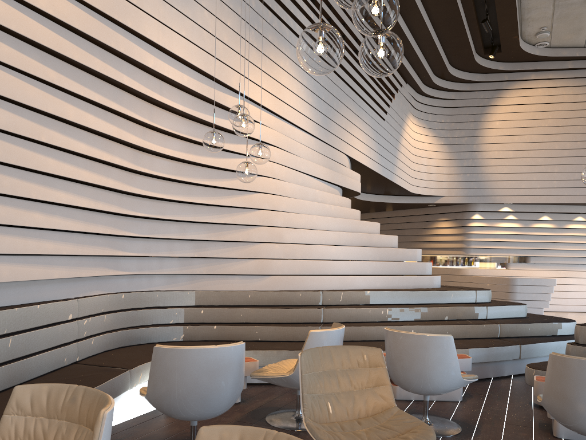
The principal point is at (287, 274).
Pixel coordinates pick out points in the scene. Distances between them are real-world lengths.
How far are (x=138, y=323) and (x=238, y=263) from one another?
1.22 m

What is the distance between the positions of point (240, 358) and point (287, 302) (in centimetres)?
261

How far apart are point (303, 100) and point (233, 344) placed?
417cm

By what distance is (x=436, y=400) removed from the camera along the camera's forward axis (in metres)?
4.61

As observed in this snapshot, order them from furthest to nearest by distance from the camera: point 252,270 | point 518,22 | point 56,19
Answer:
point 518,22 → point 252,270 → point 56,19

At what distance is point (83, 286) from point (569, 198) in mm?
11428

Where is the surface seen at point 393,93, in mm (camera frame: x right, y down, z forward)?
(2184, -3714, 10367)

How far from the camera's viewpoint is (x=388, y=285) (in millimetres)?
6344

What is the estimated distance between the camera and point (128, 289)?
496cm

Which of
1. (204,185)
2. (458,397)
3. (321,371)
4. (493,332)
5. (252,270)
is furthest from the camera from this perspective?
(493,332)

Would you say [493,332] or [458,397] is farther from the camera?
[493,332]

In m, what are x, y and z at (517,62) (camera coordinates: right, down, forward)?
(5.37, -4.94, 11.76)

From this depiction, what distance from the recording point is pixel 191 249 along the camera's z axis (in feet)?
17.2

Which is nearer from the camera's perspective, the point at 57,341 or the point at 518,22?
the point at 57,341

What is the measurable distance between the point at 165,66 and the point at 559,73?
36.2 ft

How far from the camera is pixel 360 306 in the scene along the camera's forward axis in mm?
5802

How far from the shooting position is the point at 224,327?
17.5 ft

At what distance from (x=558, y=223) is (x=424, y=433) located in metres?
12.0

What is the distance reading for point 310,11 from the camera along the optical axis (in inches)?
251

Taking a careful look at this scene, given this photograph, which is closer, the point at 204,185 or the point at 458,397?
the point at 458,397

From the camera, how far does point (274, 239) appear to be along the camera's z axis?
18.5 ft

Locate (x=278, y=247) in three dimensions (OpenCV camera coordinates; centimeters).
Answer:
(-9, -30, 566)

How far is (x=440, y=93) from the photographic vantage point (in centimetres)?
1222
